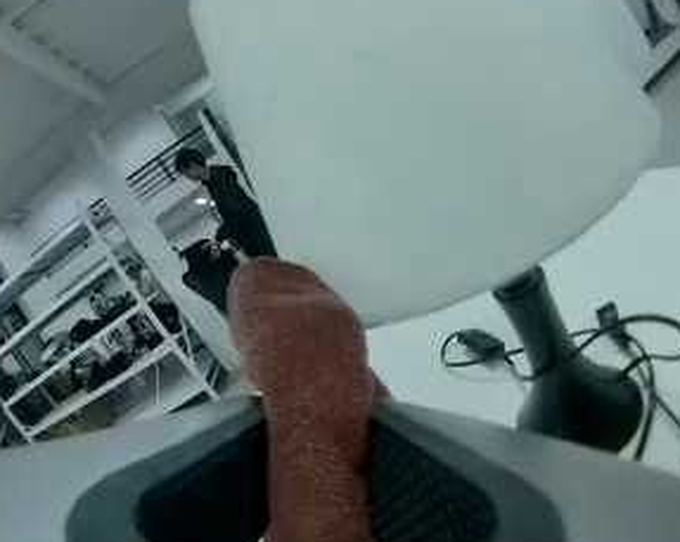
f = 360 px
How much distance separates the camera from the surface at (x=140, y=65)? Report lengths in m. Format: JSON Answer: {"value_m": 2.710}
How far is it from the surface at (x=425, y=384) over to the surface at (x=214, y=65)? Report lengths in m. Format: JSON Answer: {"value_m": 0.424}
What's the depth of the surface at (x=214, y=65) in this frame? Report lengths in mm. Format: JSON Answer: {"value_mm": 145}
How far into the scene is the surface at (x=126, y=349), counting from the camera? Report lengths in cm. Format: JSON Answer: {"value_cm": 304.5}
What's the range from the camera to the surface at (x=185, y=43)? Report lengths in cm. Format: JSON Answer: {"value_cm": 275.7}
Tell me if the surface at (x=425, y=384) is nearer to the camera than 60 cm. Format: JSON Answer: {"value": true}
